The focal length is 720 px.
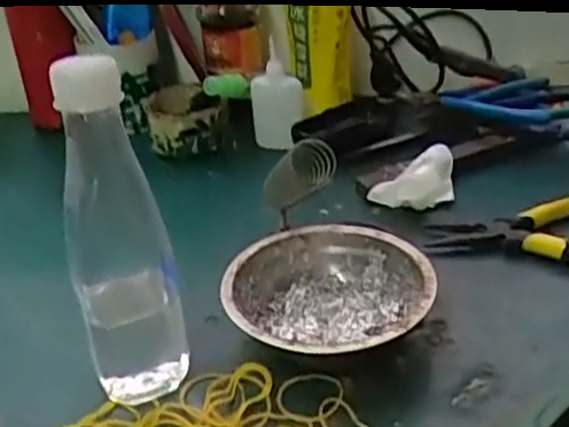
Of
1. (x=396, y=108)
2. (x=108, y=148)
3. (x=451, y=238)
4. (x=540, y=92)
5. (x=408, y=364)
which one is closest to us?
(x=108, y=148)

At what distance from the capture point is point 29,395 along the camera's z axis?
0.843 metres

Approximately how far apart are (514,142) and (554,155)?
3.4 centimetres

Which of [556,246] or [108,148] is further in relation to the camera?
[556,246]

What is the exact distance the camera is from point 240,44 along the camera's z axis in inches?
27.59

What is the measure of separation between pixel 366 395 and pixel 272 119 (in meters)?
0.309

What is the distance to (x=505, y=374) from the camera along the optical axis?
15.97 inches

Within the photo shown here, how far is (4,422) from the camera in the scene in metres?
0.843

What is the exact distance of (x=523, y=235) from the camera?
1.569 feet

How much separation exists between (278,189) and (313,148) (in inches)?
1.73

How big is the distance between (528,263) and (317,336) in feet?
0.501

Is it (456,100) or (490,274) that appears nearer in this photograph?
(490,274)

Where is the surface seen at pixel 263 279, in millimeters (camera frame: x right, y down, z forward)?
(-14, 42, 464)

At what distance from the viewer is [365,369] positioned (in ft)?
1.385

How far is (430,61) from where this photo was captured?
1.925 feet

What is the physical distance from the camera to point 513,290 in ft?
1.479

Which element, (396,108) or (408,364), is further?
(396,108)

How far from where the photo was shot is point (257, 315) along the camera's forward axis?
1.474 ft

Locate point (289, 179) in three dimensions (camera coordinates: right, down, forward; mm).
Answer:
(3, -21, 457)

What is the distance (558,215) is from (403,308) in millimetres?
138

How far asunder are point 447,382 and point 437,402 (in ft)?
0.044

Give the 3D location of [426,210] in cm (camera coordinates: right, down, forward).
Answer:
(10.4, -0.2, 53.1)

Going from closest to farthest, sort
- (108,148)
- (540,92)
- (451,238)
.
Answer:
(108,148)
(451,238)
(540,92)
